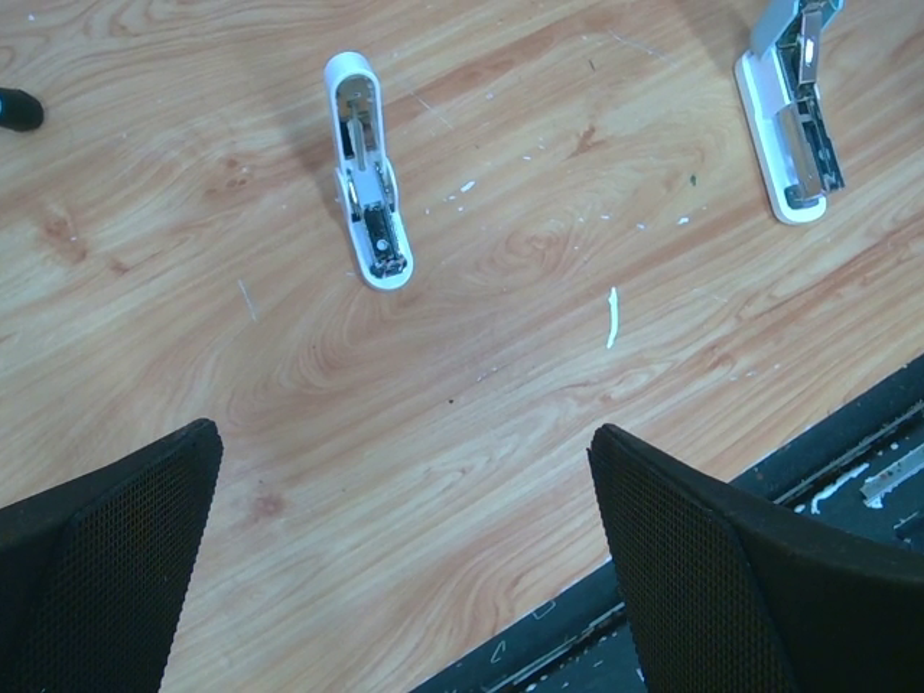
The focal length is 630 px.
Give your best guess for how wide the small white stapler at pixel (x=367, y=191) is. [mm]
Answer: 27 mm
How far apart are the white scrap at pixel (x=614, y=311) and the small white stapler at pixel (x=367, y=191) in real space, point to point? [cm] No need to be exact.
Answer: 15 cm
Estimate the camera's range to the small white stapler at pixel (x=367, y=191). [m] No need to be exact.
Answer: 0.31 m
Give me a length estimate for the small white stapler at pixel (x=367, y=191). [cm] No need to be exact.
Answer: 11 cm
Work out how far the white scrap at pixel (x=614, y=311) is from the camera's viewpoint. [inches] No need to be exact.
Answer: 13 in
